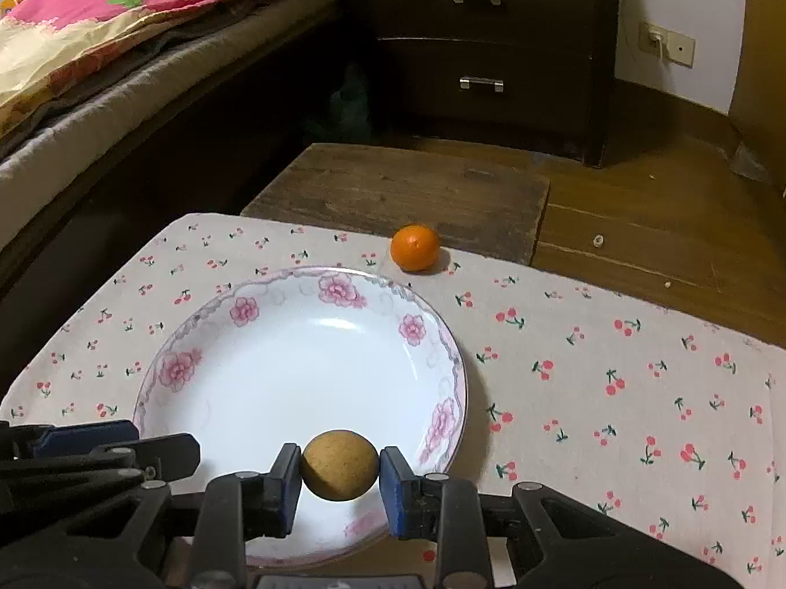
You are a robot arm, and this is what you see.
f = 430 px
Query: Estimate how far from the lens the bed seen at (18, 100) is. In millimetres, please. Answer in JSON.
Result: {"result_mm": 275}
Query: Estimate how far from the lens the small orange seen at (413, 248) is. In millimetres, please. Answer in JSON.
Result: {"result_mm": 288}
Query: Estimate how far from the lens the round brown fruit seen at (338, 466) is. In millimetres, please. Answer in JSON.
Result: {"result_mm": 135}
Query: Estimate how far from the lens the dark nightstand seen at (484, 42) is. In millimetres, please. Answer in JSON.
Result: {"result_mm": 652}
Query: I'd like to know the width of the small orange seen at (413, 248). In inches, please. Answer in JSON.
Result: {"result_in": 1.4}
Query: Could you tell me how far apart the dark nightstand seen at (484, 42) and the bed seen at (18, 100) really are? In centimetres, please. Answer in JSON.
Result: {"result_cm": 80.8}
